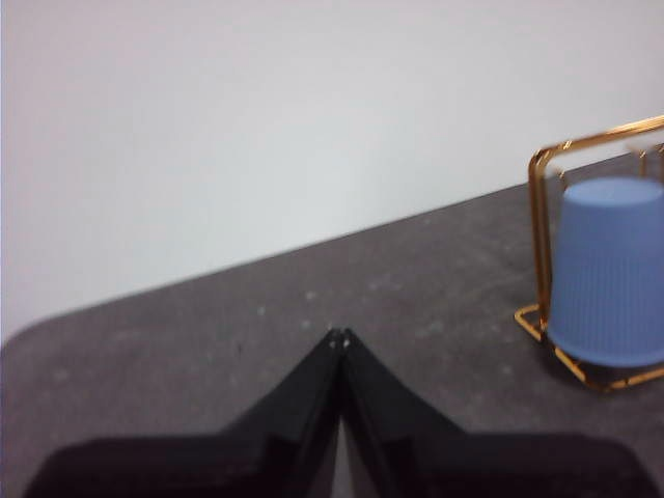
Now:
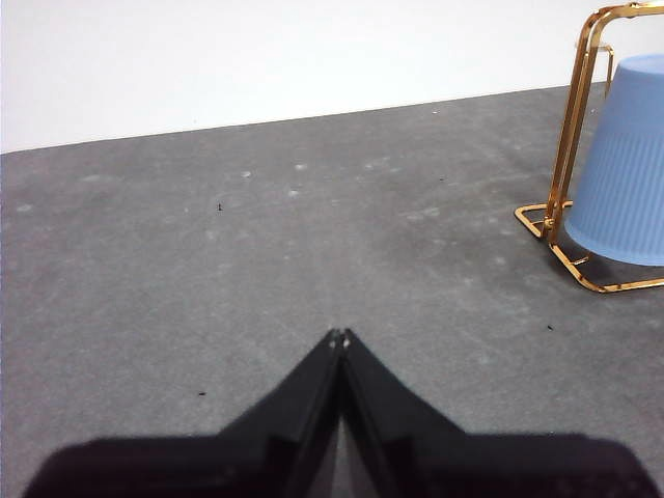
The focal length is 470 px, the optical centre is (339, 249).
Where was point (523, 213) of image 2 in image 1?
[522, 316]
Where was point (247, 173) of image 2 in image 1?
[262, 310]
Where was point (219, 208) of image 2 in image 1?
[239, 349]
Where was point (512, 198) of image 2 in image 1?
[509, 302]
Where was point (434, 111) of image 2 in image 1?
[426, 221]
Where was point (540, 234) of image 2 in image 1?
[540, 339]
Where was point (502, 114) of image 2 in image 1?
[489, 216]
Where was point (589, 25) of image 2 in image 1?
[535, 162]
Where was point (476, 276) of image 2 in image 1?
[486, 390]
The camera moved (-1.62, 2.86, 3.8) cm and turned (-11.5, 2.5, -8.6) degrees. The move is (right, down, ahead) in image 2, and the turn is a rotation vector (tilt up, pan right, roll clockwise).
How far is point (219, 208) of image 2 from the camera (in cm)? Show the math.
Same point in image 1: (239, 349)
Lens distortion: small
Without the rotation = (239, 349) rotated by (11.5, -2.5, 8.6) degrees = (213, 237)
Shift in y = 237 - 208 = 29 px
Pixels from centre = 237 - 249 = -12 px
Depth = (focal length * move down - pixels from centre * move ahead) / shift = (470 * 2.86 - (-12) * 3.8) / 29 = (1344.2 - (-45.6)) / 29 = 1389.8 / 29 = 47.9 cm
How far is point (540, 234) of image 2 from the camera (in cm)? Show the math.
Same point in image 1: (540, 339)
Lens distortion: small
Without the rotation = (540, 339) rotated by (11.5, -2.5, 8.6) degrees = (504, 269)
Shift in x = 504 - 540 = -36 px
Pixels from centre = 504 - 339 = 165 px
Depth = (focal length * move right - pixels from centre * move ahead) / shift = (470 * (-1.62) - 165 * 3.8) / (-36) = (-761.4 - 627) / (-36) = -1388.4 / (-36) = 38.6 cm
